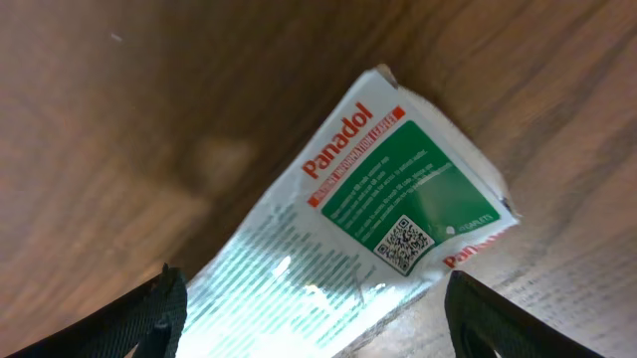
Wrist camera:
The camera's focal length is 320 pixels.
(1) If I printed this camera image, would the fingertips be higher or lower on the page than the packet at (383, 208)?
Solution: lower
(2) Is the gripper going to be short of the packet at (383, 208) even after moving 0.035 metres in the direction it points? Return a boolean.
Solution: false
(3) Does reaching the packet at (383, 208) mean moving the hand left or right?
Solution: right
